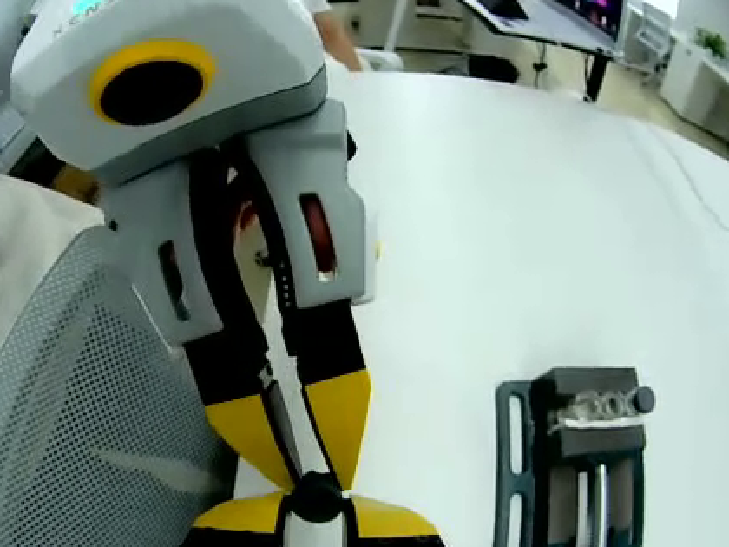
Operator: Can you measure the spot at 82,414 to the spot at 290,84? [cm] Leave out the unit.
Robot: 20.8
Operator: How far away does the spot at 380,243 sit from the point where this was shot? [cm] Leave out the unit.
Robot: 33.1
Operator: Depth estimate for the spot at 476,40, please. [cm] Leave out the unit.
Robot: 229.7
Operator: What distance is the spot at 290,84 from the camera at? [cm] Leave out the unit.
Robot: 8.0
